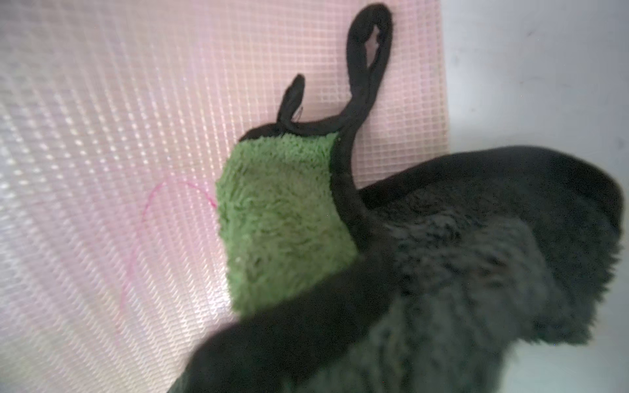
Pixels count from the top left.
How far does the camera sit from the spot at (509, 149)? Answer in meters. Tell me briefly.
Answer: The estimated depth of the spot at (509, 149) from the camera is 0.093 m.
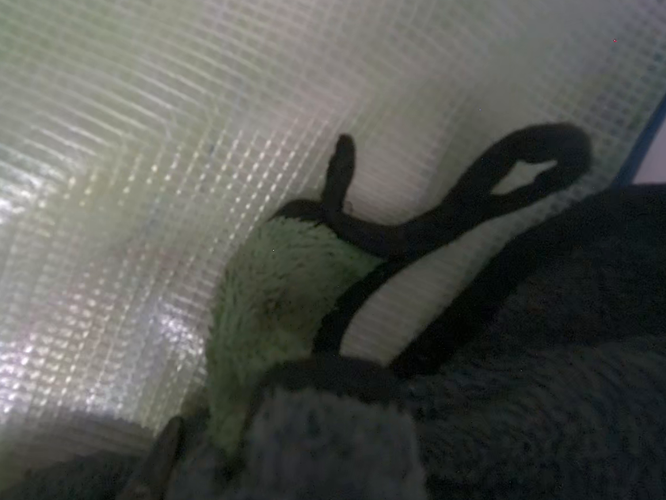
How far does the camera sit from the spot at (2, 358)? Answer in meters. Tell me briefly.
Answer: The estimated depth of the spot at (2, 358) from the camera is 0.078 m.
